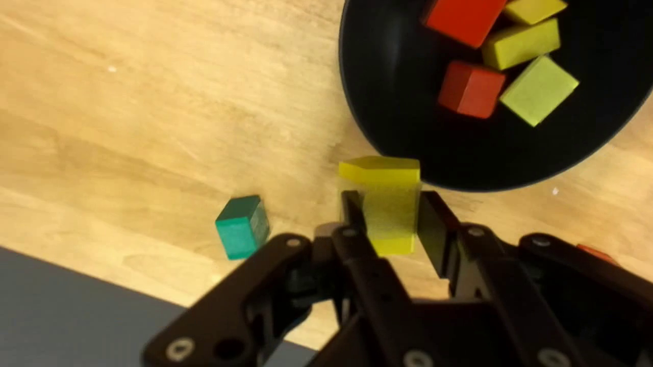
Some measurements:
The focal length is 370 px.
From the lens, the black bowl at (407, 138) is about 25.1 cm away.
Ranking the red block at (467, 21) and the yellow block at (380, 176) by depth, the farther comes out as the red block.
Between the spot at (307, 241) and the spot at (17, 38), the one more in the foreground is the spot at (307, 241).
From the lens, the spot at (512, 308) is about 8.4 cm away.
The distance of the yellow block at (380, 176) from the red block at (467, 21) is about 12.0 cm.
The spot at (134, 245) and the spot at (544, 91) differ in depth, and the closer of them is the spot at (544, 91).
